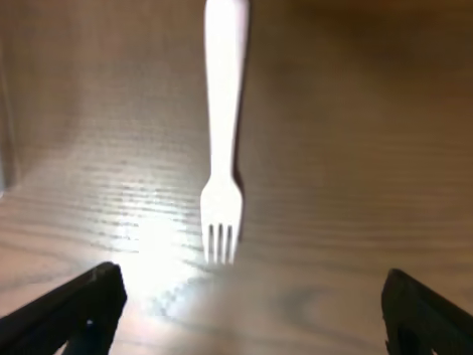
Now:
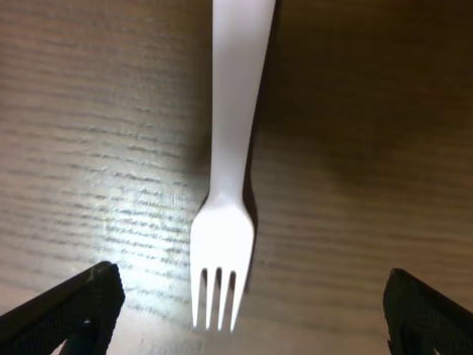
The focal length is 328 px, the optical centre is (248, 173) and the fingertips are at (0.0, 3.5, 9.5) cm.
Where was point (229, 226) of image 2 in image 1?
[226, 195]
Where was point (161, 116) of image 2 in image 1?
[178, 126]
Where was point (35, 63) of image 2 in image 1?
[98, 99]
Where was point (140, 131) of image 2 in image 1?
[165, 136]
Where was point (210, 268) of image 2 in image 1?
[215, 223]
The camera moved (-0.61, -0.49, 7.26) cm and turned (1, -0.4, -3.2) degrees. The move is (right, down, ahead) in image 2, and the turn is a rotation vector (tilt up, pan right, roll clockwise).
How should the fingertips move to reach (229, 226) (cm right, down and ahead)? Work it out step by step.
In image 1: (226, 195)
Lens distortion: small
Corrected for the turn = (226, 195) rotated by (-1, 0.4, 3.2) degrees = (227, 200)
Shift in y = 200 - 226 = -26 px
Pixels from centre = 200 - 173 = 27 px
Depth = (focal length * move down - pixels from centre * move ahead) / shift = (328 * (-0.49) - 27 * 7.26) / (-26) = (-160.72 - 196.02) / (-26) = -356.74 / (-26) = 13.7 cm
Right of the camera = (x - centre x) * depth / focal length = (229 - 248) * 13.7 / 328 = -0.8 cm
Down from the camera = (y - centre y) * depth / focal length = (226 - 173) * 13.7 / 328 = 2.2 cm
From the fingertips = (right, down, depth) - fingertips = (-0.8, 2.2, 13.7) - (0.0, 3.5, 9.5) = (-0.8, -1.3, 4.2) cm
Between the fingers? no
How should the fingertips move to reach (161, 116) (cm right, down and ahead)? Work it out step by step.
In image 1: (178, 126)
Lens distortion: small
Corrected for the turn = (178, 126) rotated by (-1, 0.4, 3.2) degrees = (183, 128)
Shift in x = 183 - 161 = 22 px
Pixels from centre = 183 - 248 = -65 px
Depth = (focal length * move right - pixels from centre * move ahead) / shift = (328 * (-0.61) - (-65) * 7.26) / 22 = (-200.08 - (-471.9)) / 22 = 271.82 / 22 = 12.4 cm
Right of the camera = (x - centre x) * depth / focal length = (161 - 248) * 12.4 / 328 = -3.3 cm
Down from the camera = (y - centre y) * depth / focal length = (116 - 173) * 12.4 / 328 = -2.2 cm
From the fingertips = (right, down, depth) - fingertips = (-3.3, -2.2, 12.4) - (0.0, 3.5, 9.5) = (-3.3, -5.7, 2.9) cm
Between the fingers? no
